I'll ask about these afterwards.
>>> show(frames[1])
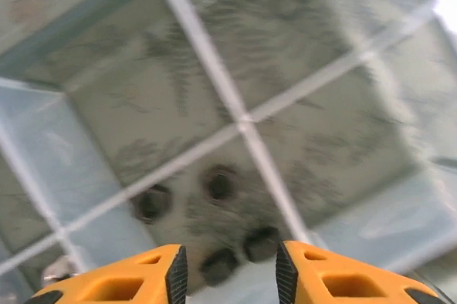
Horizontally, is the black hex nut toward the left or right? left
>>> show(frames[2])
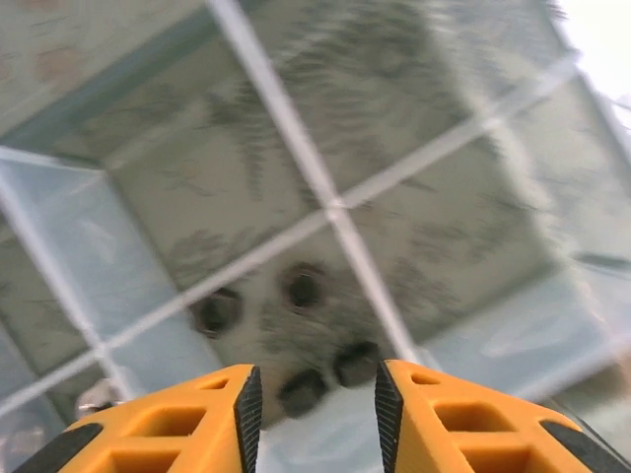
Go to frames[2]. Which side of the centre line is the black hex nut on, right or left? left
